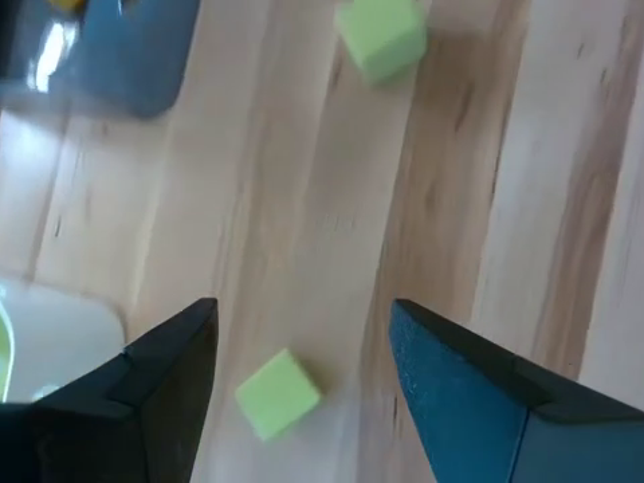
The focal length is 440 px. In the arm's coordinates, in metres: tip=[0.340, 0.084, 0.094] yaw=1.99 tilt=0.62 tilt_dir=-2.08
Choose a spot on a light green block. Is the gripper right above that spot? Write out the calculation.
Light green block: at (278, 396)
Spot straight below the gripper: (383, 313)
Gap right in the image: about -0.047 m
Gap up in the image: about -0.039 m
Image right, in the arm's axes = (cos(yaw), sin(yaw)) = (cos(1.99), sin(1.99)) = (-0.407, 0.913)
Image up, in the arm's axes = (-sin(yaw), cos(yaw)) = (-0.913, -0.407)
Move = gap right * image right + gap up * image up = -0.047 * (-0.407, 0.913) + (-0.039) * (-0.913, -0.407) = (0.055, -0.027) m
Goal = tip + move = (0.340, 0.084) + (0.055, -0.027) = (0.395, 0.057) m
Length of the move = sqrt(0.055^2 + (-0.027)^2) = 0.061 m
Lined up (within 0.02 m)? 0.061 >= 0.02, so no
